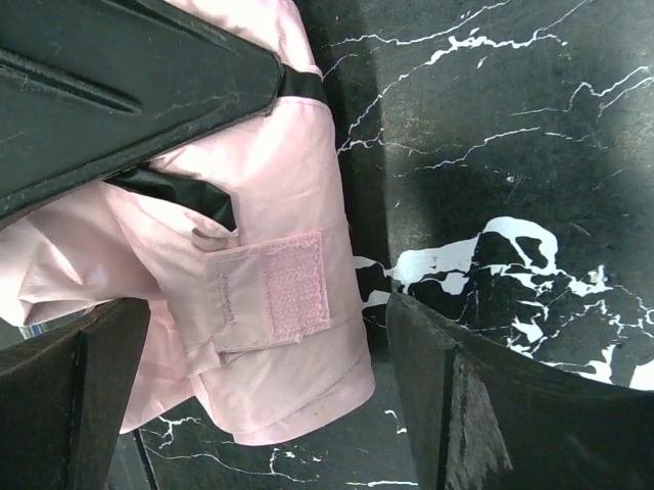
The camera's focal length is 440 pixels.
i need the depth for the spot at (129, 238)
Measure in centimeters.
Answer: 11.6 centimeters
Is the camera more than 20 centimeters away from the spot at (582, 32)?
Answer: no
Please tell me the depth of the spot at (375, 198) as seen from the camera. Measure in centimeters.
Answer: 14.9 centimeters
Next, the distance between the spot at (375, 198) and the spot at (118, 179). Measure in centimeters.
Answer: 8.1 centimeters
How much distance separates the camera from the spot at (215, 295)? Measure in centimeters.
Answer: 11.8 centimeters
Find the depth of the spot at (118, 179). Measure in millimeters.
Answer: 105 millimeters
